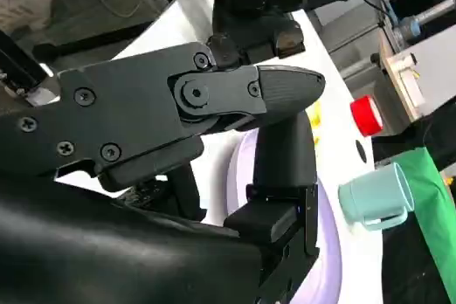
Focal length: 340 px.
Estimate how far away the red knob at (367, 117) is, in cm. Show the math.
Real span ≈ 9.6 cm
Edge pixels: (359, 98), (374, 135)
Span in pixels = √((374 - 359)² + (135 - 98)²) = 40 px
Depth = focal length · real span / span in pixels = 340 · 9.6 / 40 = 81.6 cm
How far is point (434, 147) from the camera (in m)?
1.353
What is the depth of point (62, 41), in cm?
108.4
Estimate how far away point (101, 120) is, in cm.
6.8
